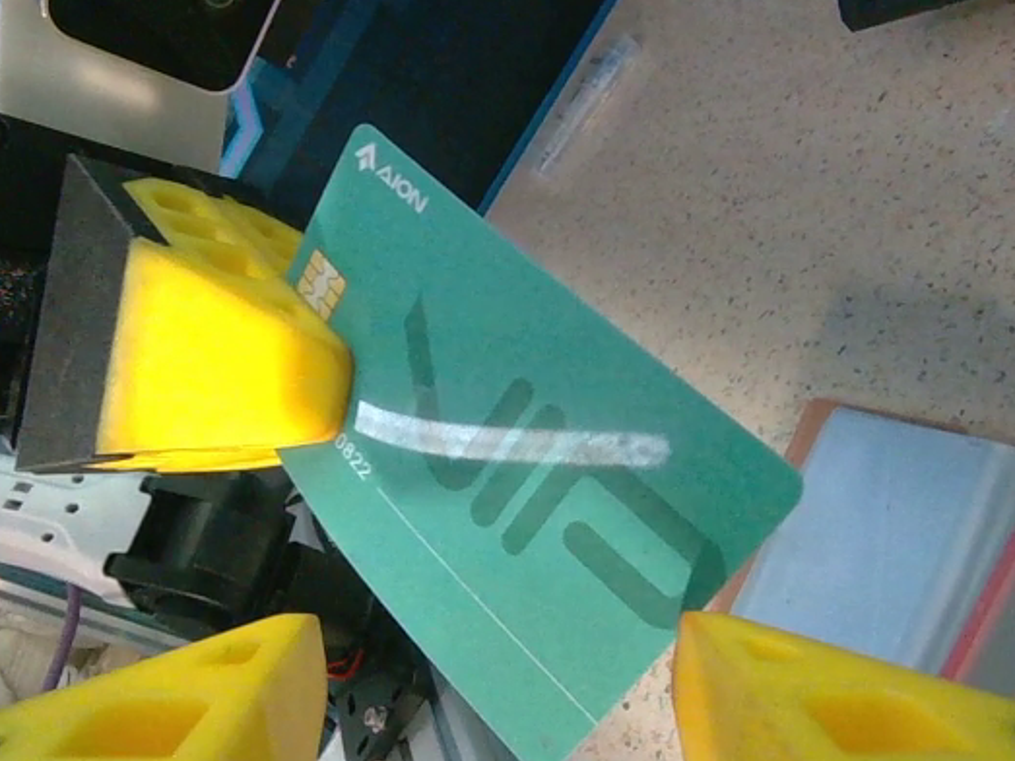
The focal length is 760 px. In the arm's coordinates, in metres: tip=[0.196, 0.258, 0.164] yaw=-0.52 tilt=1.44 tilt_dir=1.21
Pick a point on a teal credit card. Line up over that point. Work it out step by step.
Teal credit card: pixel (528, 488)
Spot straight below the gripper: (497, 653)
Error right in the picture: about 0.015 m
Error up in the picture: about 0.012 m
Picture right, in the arm's axes = (cos(yaw), sin(yaw)) = (cos(-0.52), sin(-0.52)) = (0.868, -0.497)
Picture up, in the arm's axes = (-sin(yaw), cos(yaw)) = (0.497, 0.868)
Move = error right * picture right + error up * picture up = 0.015 * (0.868, -0.497) + 0.012 * (0.497, 0.868) = (0.019, 0.003) m
Goal = tip + move = (0.196, 0.258) + (0.019, 0.003) = (0.215, 0.261) m
Length of the move = sqrt(0.019^2 + 0.003^2) = 0.019 m
Lined up before the move (within 0.02 m)? 0.019 < 0.02, so yes
